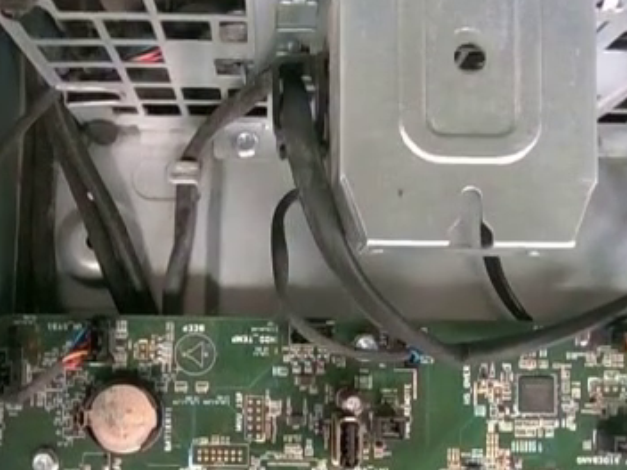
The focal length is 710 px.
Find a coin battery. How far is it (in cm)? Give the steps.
Location: (123, 413)
Endpoints: (93, 391), (152, 440)
Size in the image = √((152 - 93)² + (440 - 391)²) = 77 px
Actual size ≈ 2.2 cm
Depth = focal length · actual size / size in the image = 710 · 2.2 / 77 = 20.3 cm
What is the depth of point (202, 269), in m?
0.227
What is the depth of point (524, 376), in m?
0.211
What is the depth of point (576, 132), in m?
0.131
